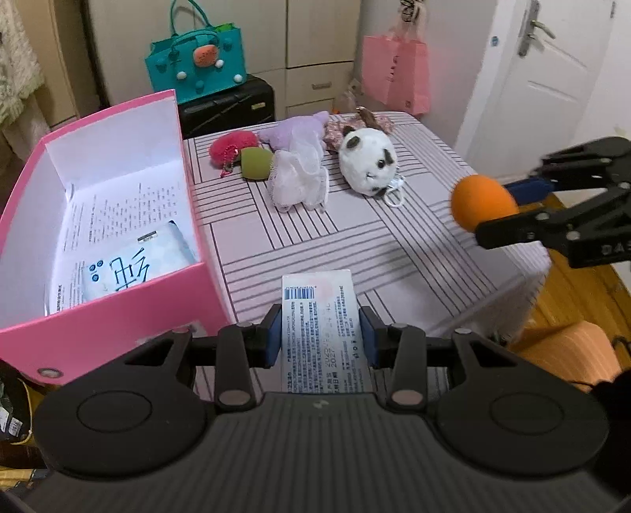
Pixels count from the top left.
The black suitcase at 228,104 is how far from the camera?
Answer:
82.3 centimeters
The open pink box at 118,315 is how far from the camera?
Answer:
13.7 centimeters
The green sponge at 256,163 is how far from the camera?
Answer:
33.5 centimeters
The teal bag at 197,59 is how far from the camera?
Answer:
66.4 centimeters
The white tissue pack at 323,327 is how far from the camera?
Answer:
13.8 centimeters
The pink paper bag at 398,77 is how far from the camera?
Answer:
89.3 centimeters
